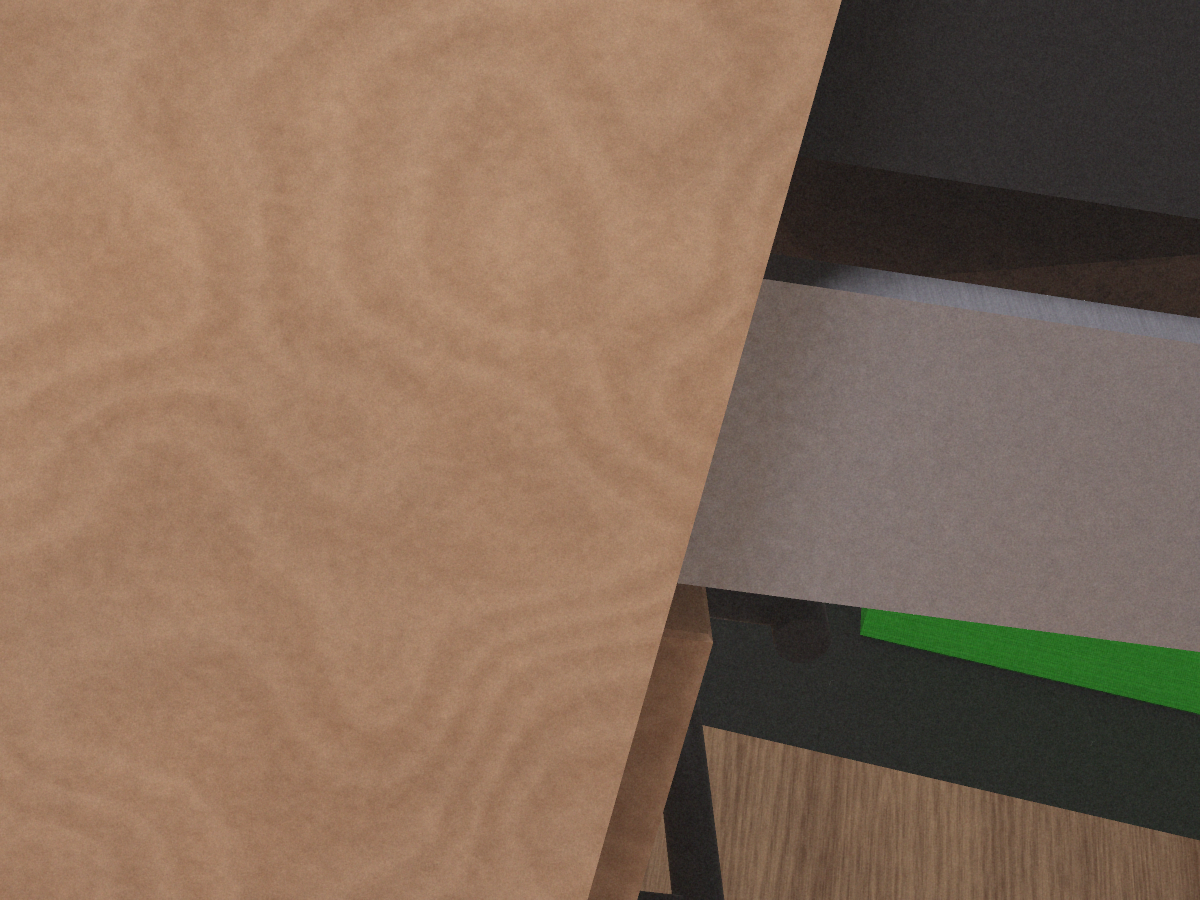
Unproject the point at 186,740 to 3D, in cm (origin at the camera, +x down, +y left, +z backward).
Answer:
(4.8, 6.9, -50.3)

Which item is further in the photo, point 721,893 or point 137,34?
point 721,893

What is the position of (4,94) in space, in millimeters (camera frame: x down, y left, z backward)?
(-51, 85, -430)

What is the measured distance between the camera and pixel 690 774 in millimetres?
658

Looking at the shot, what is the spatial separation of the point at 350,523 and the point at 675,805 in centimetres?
19.3

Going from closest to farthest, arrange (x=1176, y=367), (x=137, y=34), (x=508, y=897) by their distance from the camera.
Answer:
(x=137, y=34) < (x=1176, y=367) < (x=508, y=897)

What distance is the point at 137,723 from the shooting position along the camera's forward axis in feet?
1.640

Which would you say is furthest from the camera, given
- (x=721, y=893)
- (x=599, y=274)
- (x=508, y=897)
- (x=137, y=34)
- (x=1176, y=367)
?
(x=721, y=893)

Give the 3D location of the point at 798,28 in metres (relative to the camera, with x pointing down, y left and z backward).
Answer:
(-0.060, -0.028, -0.431)

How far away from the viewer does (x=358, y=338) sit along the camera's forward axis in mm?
458

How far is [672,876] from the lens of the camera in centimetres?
63.7

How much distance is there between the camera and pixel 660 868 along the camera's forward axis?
2.731ft

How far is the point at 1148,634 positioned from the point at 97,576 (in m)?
0.178

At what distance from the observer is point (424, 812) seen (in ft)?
1.689

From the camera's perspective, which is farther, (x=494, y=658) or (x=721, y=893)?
(x=721, y=893)

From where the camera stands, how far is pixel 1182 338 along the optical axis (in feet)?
1.583

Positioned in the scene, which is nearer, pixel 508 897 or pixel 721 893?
pixel 508 897

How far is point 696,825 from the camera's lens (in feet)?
2.114

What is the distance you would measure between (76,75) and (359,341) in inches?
2.37

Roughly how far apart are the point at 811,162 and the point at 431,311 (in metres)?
0.097

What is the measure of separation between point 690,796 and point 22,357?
0.240m

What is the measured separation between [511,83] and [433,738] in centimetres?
12.5

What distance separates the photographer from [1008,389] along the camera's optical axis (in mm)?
485
